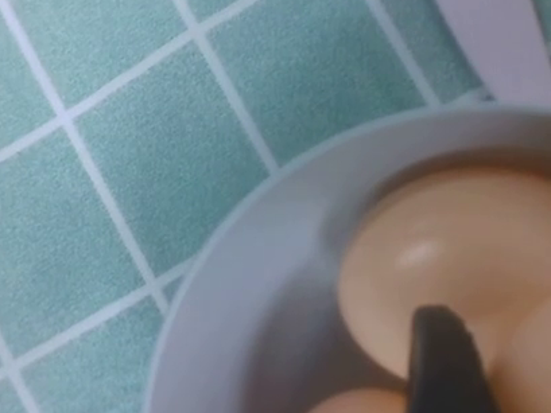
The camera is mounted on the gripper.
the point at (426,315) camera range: 112 mm
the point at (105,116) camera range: 217 mm
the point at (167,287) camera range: 209 mm
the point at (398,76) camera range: 199 mm
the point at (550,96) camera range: 191 mm
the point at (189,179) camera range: 210 mm
